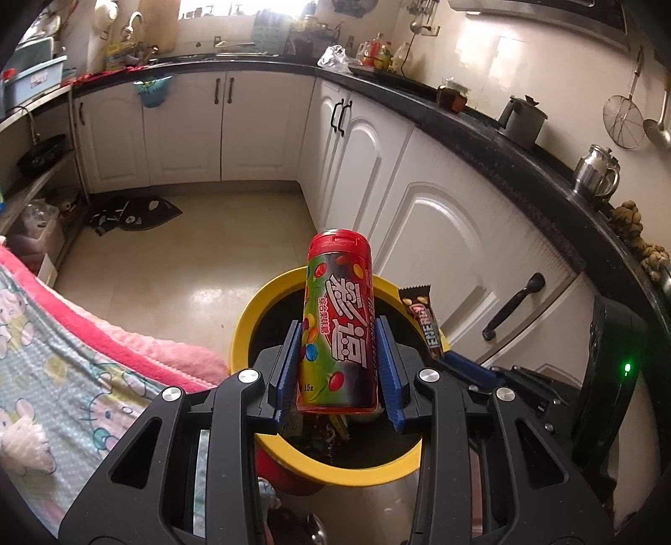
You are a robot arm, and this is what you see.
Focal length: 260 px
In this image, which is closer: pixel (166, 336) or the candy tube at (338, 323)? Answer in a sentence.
The candy tube at (338, 323) is closer to the camera.
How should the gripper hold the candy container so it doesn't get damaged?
Grip it gently around the middle with even pressure from both sides so it isn't crushed or dropped.
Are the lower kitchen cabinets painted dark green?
No, they're white.
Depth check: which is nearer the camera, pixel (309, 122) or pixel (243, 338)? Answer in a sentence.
The nearer one is pixel (243, 338).
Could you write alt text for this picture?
A gripper holds a colorful candy tube with a red cap above a yellow-rimmed bin in a kitchen with white cabinets.
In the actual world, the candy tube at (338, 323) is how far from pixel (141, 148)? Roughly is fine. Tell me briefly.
~1404 millimetres
